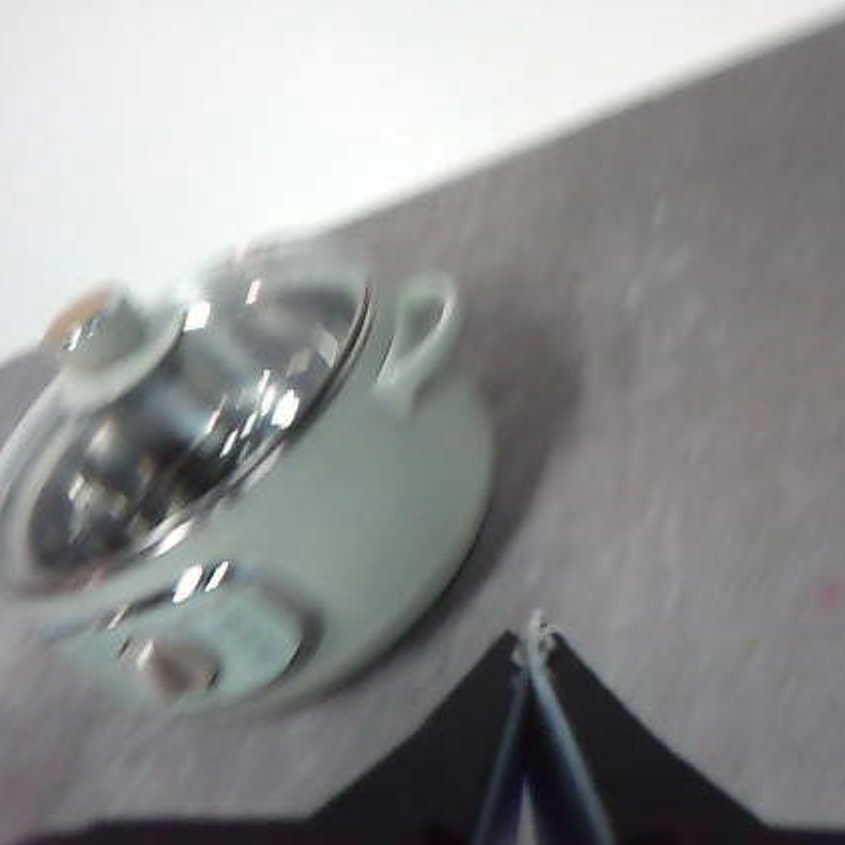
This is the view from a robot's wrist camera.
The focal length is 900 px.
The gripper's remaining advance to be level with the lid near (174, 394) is 31.4 centimetres.
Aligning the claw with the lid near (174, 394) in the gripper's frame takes 17.8 centimetres left and 5.1 centimetres down.
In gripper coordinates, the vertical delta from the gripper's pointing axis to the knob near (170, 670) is 14.4 centimetres down.
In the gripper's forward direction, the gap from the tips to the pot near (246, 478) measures 22.2 centimetres.
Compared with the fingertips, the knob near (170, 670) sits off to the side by 15.6 centimetres left.
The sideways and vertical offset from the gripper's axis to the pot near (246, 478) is 11.7 centimetres left and 5.9 centimetres down.
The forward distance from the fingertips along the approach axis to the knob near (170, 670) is 21.4 centimetres.
